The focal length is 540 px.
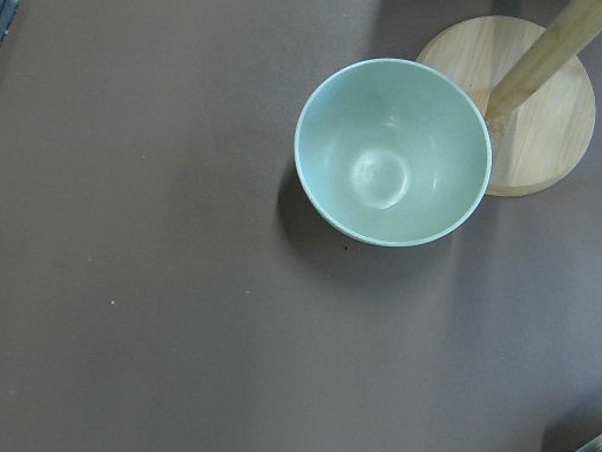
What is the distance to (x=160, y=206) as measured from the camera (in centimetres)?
41.0

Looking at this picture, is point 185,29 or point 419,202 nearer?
point 419,202

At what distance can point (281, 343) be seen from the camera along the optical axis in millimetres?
393

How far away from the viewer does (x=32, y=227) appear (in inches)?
15.72

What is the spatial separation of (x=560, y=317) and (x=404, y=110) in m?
0.195

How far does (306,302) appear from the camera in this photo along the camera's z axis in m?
0.401

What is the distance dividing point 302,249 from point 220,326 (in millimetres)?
84

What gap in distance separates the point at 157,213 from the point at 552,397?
0.321m

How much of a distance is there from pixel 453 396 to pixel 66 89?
376 mm

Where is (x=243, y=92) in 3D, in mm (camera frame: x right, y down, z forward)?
(-46, -107, 434)

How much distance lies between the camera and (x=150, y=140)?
0.420 m

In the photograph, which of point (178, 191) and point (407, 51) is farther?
point (407, 51)

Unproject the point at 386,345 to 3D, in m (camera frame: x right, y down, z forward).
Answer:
(0.063, 0.088, 0.398)

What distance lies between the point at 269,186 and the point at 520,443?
10.31 inches

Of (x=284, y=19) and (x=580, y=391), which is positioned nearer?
(x=580, y=391)

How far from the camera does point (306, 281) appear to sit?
40.5 centimetres

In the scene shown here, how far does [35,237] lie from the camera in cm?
39.8

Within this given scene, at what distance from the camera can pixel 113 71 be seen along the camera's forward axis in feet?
1.413

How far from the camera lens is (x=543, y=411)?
1.297 ft

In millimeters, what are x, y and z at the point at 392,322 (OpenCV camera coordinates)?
(68, 71, 402)

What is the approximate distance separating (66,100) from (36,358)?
0.649 ft
